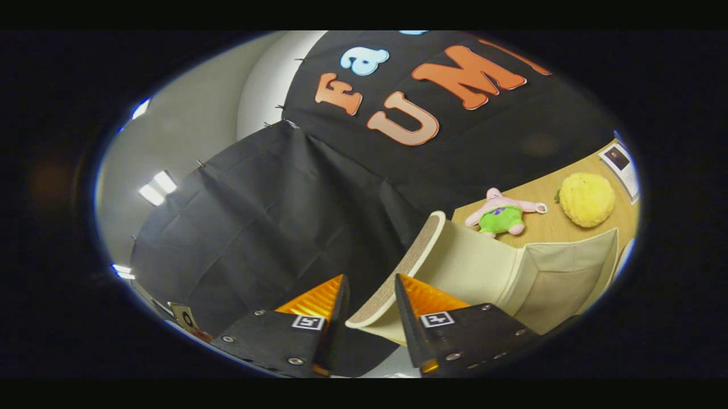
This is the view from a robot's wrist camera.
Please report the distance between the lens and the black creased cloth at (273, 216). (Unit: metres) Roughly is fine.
Somewhere near 0.75 metres.
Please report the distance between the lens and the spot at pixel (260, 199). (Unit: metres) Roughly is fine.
Somewhere near 0.75 metres.
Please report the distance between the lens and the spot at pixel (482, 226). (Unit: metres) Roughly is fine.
Somewhere near 0.47 metres.
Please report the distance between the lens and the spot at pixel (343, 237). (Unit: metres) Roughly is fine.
Somewhere near 0.87 metres.
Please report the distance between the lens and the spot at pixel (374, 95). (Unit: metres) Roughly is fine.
Somewhere near 0.69 metres.
